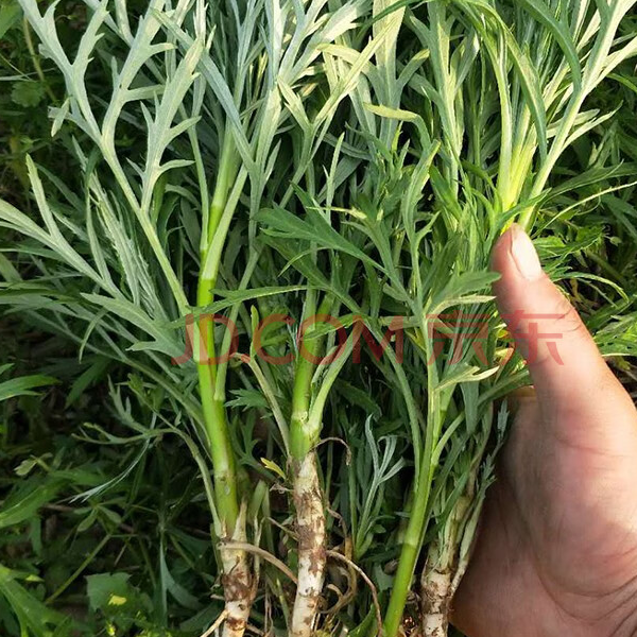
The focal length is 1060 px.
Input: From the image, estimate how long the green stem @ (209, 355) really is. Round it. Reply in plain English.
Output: It comes to about 4 in.
